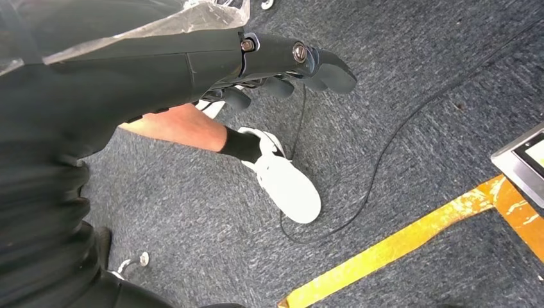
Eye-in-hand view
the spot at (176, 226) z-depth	932 millimetres
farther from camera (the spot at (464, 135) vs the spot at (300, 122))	the spot at (300, 122)
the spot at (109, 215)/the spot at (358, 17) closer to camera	the spot at (358, 17)
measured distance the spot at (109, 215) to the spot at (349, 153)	1073 millimetres
